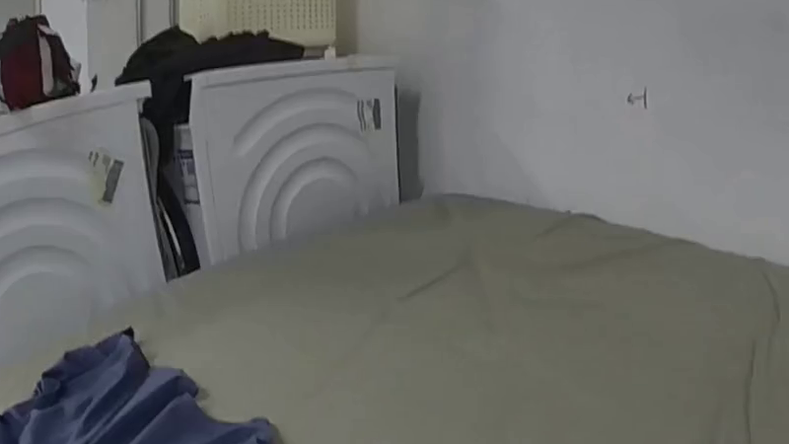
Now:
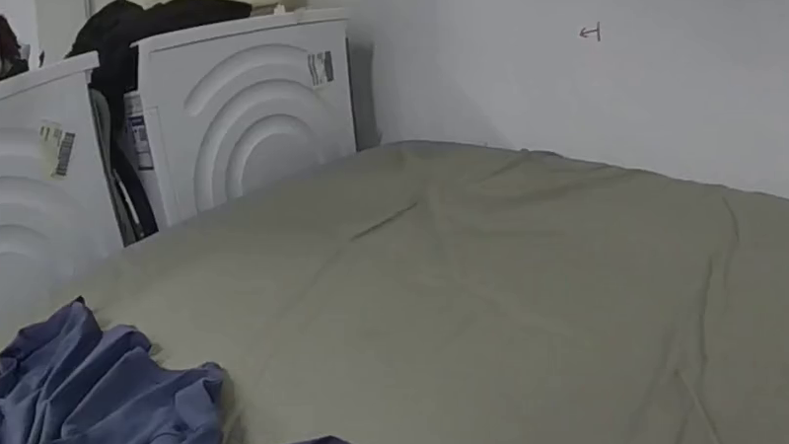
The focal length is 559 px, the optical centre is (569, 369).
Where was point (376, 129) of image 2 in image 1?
[419, 180]
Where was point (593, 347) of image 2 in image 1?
[643, 430]
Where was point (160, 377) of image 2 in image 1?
[209, 428]
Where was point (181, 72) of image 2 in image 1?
[232, 110]
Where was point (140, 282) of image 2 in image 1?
[184, 321]
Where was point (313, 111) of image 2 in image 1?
[359, 157]
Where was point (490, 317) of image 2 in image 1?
[542, 392]
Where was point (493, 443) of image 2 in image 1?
out of view
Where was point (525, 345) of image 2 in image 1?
[577, 425]
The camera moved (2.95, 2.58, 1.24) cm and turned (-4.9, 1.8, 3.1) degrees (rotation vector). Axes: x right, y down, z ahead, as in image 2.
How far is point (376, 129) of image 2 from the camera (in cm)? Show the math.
Match in image 1: (419, 180)
Lens distortion: too large to triangulate
Depth by eye ≈ 116.6 cm
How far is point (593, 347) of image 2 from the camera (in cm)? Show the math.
Match in image 1: (643, 430)
Lens distortion: small
Without the rotation = (643, 430) rotated by (4.9, -1.8, -3.1) degrees = (627, 378)
Disparity in x = 627 − 593 = 34 px
Pixels from centre = 627 − 569 = 58 px
Depth = (focal length × move right − pixels from centre × move ahead) / disparity = (559 × 2.95 − 58 × 1.24) / 34 = (1649.05 − 71.92) / 34 = 1577.13 / 34 = 46.4 cm
